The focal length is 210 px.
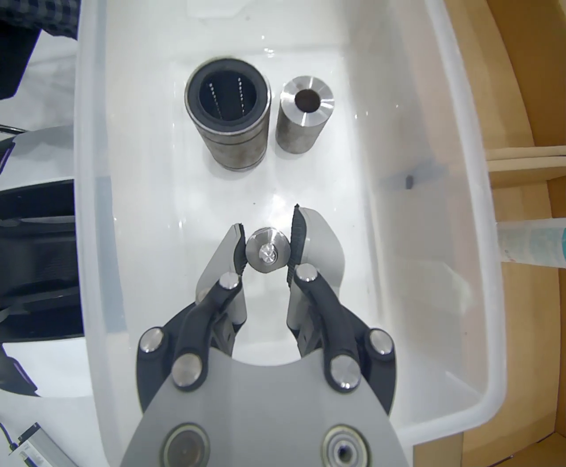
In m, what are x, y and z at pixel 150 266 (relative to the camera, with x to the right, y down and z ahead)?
(-0.109, 0.036, 0.183)

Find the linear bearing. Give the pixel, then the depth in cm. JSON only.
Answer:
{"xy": [227, 110], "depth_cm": 15.6}

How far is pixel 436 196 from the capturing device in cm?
12.2

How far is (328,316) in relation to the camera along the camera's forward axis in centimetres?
7.2

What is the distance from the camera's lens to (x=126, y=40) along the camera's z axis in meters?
0.157

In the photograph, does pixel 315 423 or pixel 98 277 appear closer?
pixel 315 423

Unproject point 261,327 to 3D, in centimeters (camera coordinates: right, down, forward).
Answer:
(-1.2, 9.1, 18.9)

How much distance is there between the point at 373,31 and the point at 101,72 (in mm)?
191

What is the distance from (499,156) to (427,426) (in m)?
0.174

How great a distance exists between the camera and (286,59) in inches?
7.87

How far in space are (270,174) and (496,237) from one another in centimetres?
16.0

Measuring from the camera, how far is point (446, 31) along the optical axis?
102 millimetres

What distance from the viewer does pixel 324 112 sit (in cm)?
14.5

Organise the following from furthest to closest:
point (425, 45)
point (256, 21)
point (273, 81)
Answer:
point (273, 81), point (256, 21), point (425, 45)

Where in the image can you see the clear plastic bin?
(468, 177)

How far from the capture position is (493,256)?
3.79 inches

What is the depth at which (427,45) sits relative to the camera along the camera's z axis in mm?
111

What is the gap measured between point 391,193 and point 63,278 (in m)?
0.649

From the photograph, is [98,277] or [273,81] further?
[273,81]

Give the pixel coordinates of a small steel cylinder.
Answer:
(267, 254)
